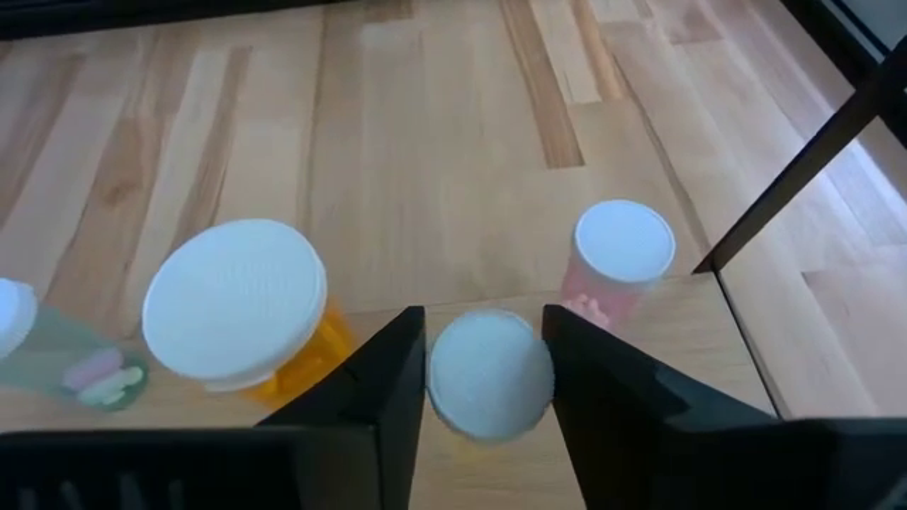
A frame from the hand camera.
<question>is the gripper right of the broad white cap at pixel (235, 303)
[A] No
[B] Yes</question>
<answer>[B]</answer>
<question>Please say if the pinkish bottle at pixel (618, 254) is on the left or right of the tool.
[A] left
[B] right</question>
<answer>[B]</answer>
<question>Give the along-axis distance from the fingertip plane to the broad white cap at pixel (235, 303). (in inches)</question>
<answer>0.2 in</answer>
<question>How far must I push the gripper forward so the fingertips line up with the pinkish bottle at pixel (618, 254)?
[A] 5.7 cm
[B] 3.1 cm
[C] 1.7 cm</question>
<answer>[C]</answer>
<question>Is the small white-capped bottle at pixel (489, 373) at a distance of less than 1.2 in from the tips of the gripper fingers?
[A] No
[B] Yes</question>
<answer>[B]</answer>
